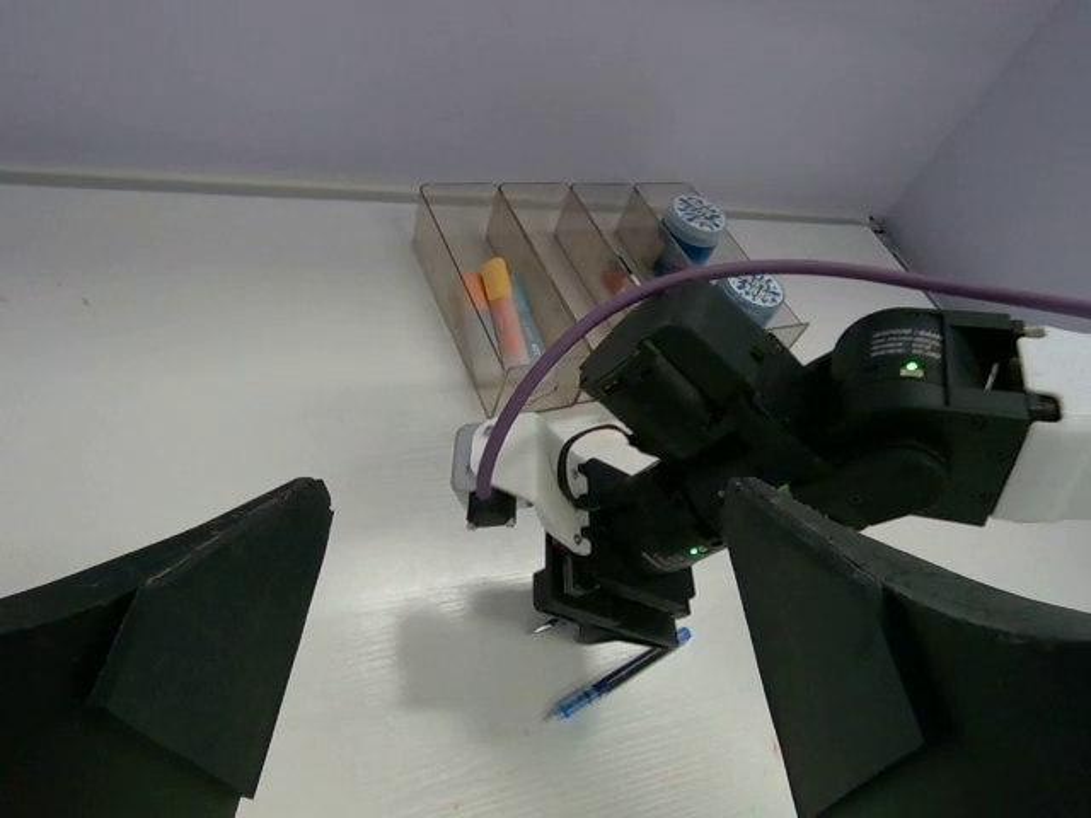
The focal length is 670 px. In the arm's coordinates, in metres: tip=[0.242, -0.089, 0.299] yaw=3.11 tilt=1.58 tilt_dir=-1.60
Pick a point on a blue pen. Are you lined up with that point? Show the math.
Blue pen: pixel (577, 699)
Spot straight below the gripper: (396, 776)
Offset right in the picture ≈ 0.105 m
Offset up in the picture ≈ 0.049 m
Picture right, in the arm's axes = (cos(yaw), sin(yaw)) = (cos(3.11), sin(3.11)) = (-1.000, 0.032)
Picture up, in the arm's axes = (-sin(yaw), cos(yaw)) = (-0.032, -1.000)
Move = offset right × picture right + offset up × picture up = 0.105 × (-1.000, 0.032) + 0.049 × (-0.032, -1.000) = (-0.107, -0.046) m
Goal = tip + move = (0.242, -0.089) + (-0.107, -0.046) = (0.135, -0.135) m
Distance to move = √((-0.107)² + (-0.046)²) = 0.116 m
Lined up (within 0.02 m)? 0.116 ≥ 0.02, so no
